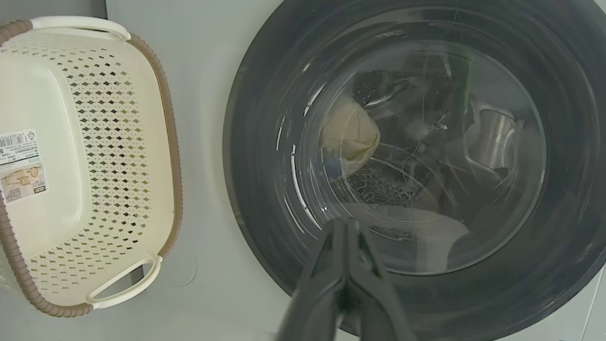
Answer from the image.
(1) Looking at this photo, what's the depth of point 461,145 (centimeters)?
Solution: 44.0 cm
(2) Q: distance between point 171,161 and point 135,240 (centimeters)?
Solution: 11.8 cm
(3) What's the spatial distance between point 461,145 and point 49,56 (centimeters)?
Solution: 52.6 cm
(4) distance from camera to point 231,207 (centimeters)?
Solution: 49.4 cm
(5) How far is point 5,1 from where the picture was taken (centimeters)?
Solution: 43.1 cm
